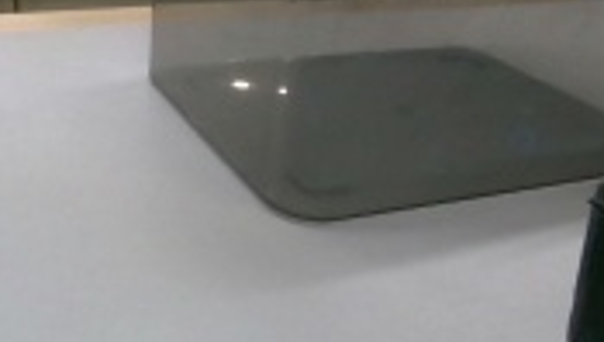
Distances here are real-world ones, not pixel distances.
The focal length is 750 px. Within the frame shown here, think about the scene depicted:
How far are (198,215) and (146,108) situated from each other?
3.77 inches

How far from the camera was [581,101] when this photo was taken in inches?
12.75

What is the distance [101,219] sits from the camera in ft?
0.870

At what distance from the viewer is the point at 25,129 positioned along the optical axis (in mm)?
316

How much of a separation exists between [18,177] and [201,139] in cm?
8.5

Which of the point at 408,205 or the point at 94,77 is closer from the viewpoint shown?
the point at 408,205

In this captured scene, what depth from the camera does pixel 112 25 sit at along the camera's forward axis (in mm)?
446

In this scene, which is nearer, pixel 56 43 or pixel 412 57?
pixel 412 57

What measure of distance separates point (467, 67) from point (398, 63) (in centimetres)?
3.1

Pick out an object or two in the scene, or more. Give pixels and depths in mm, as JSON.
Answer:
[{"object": "whole box", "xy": [457, 50], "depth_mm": 276}]

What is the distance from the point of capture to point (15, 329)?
208 mm

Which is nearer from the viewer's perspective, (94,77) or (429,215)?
(429,215)

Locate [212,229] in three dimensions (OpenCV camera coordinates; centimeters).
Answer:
(-3.3, 2.1, 27.2)

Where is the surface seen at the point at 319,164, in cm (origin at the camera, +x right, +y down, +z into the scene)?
(0.5, -0.2, 27.4)

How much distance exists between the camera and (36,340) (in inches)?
8.10

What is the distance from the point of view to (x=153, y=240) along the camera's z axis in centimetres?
25.9

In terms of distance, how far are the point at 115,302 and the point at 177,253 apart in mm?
35

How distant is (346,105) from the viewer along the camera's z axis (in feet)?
0.869
